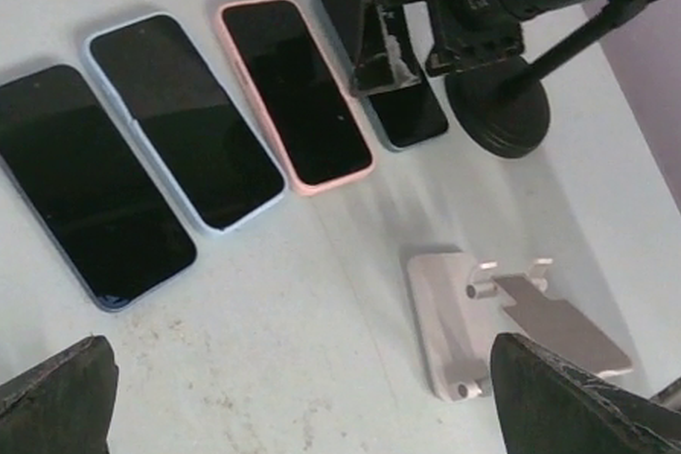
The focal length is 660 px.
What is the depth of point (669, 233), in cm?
66.3
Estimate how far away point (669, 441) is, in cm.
8.4
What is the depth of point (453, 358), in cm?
47.4
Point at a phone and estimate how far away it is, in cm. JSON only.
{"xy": [86, 185], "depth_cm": 38.2}
